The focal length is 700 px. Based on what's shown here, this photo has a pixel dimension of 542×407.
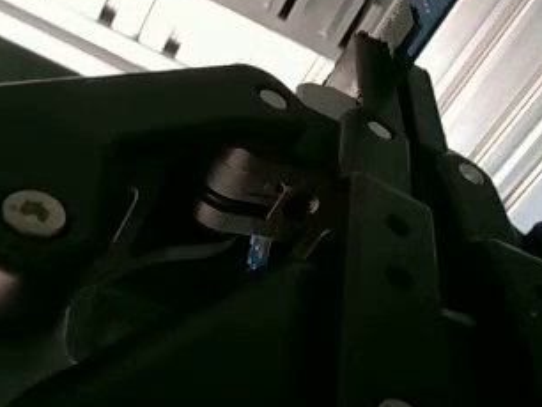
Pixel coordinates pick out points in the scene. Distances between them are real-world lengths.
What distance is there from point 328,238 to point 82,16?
0.345 m

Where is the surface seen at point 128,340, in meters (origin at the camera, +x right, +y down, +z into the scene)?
(-0.014, 0.014, 0.074)

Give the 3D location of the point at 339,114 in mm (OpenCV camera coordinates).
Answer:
(13, -17, 135)

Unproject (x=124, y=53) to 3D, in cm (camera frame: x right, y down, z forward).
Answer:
(-8.6, -8.8, 41.6)

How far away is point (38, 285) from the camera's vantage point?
74 mm

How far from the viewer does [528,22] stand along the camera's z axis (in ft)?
1.247

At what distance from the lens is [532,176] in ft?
1.451

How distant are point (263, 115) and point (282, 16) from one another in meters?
0.265

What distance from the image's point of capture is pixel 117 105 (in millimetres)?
99

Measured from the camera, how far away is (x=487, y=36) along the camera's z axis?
0.387 m

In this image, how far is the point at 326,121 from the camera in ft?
0.419

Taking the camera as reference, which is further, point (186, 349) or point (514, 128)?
point (514, 128)

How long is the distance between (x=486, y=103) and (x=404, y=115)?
0.955 feet

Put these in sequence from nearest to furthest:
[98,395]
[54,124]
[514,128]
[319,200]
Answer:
[98,395] < [54,124] < [319,200] < [514,128]

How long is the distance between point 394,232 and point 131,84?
4.4cm

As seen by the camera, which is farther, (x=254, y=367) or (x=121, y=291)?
(x=121, y=291)

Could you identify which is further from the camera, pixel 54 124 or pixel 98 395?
pixel 54 124

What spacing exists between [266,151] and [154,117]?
2.0cm

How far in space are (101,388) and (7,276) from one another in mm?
15

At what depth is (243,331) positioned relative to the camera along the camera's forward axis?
7.9 centimetres

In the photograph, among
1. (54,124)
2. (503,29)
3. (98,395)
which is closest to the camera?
(98,395)

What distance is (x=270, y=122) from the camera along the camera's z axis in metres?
0.112

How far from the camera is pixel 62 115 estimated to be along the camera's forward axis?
93 millimetres
